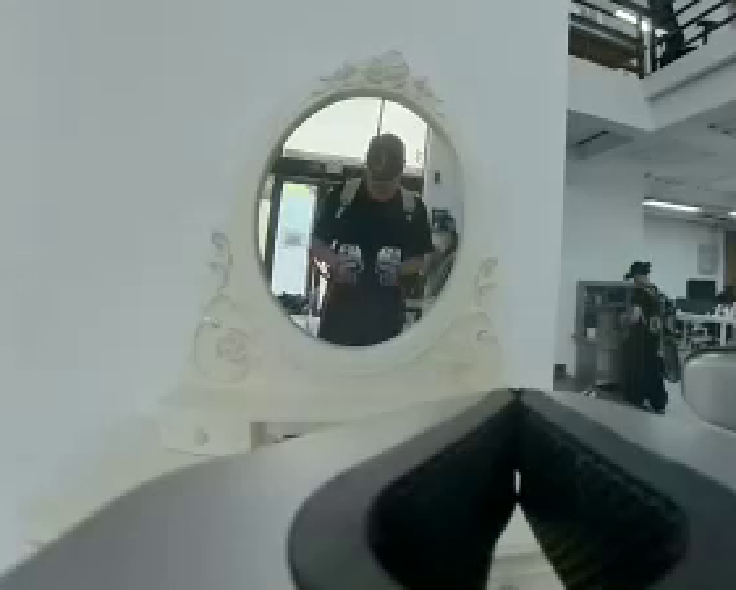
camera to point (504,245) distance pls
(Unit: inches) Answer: 33.8 inches
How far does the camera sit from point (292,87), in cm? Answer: 78.0 centimeters
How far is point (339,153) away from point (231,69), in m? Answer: 0.291 meters
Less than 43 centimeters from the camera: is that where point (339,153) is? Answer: no
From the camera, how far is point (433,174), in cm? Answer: 83.4 centimeters
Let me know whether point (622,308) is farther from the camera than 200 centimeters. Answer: yes
